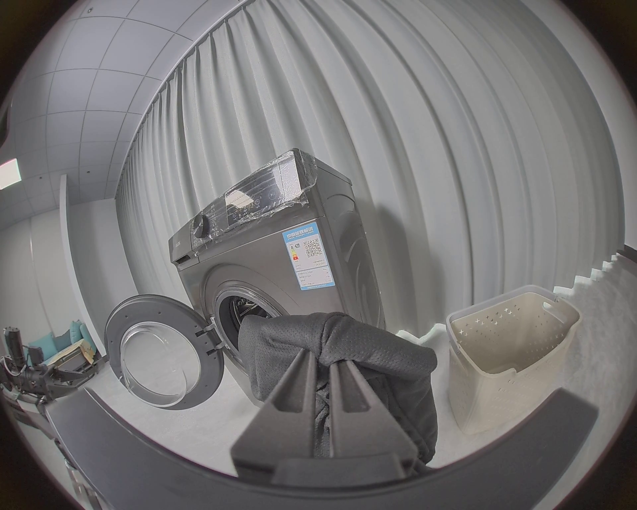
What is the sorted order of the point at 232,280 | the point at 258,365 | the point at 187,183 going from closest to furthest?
the point at 258,365, the point at 232,280, the point at 187,183

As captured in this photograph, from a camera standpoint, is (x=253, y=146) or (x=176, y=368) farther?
(x=253, y=146)

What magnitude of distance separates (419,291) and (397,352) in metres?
0.808

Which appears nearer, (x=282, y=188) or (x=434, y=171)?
(x=282, y=188)

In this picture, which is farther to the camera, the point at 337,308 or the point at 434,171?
the point at 434,171

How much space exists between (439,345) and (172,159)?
2.338m

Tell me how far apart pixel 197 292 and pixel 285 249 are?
1.379ft

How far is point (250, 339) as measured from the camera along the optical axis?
0.101 meters

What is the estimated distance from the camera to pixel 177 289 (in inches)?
60.97

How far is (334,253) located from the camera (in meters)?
0.290

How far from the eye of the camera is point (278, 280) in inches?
13.07

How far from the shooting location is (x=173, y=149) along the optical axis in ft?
3.559

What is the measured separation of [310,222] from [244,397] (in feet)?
3.278

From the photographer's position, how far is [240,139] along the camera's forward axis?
902 mm

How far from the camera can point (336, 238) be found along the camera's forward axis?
1.017 ft

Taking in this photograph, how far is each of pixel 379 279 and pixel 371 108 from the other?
0.799 m

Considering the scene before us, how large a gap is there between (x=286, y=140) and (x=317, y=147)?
0.157m

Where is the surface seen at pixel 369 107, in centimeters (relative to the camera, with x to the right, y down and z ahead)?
(21.9, -64.2, 59.4)

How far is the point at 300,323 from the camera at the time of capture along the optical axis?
8.9 cm

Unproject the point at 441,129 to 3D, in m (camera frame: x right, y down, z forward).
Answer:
(0.511, -0.524, 0.531)

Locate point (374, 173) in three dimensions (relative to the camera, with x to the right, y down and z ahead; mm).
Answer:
(249, -372, 725)

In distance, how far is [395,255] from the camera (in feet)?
2.575

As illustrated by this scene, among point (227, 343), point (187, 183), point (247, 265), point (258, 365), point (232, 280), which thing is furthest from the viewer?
point (187, 183)
